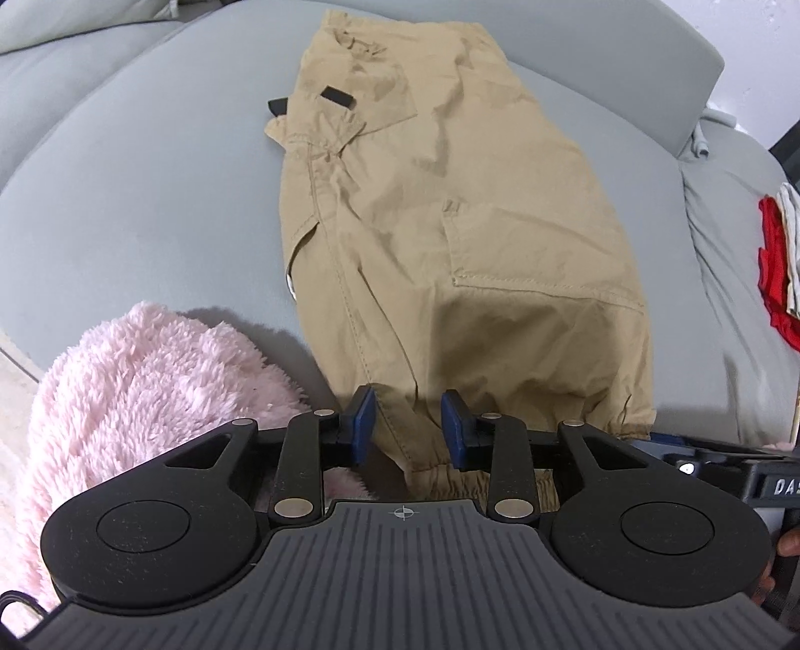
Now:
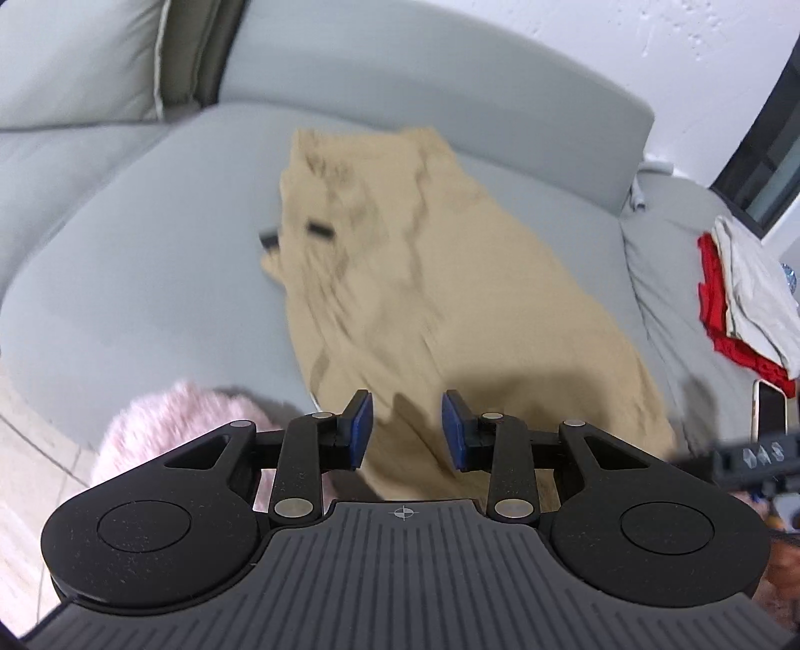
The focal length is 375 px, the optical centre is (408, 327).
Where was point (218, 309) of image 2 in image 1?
[213, 209]
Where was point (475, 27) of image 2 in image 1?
out of view
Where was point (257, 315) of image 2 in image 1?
[259, 217]
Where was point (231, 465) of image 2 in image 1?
on the gripper
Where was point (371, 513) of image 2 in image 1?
on the gripper
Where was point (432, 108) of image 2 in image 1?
[482, 13]
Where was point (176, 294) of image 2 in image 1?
[165, 193]
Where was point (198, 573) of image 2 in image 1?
on the gripper
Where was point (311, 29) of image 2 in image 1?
out of view
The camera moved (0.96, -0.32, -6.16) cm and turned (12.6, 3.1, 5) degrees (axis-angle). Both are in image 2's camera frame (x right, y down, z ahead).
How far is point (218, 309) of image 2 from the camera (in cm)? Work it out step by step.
Same point in image 1: (213, 209)
Lens distortion: too large to triangulate
Estimated depth ≈ 28.9 cm
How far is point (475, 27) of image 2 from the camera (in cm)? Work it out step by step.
Same point in image 1: out of view, so can't triangulate
Estimated depth ≈ 51.2 cm
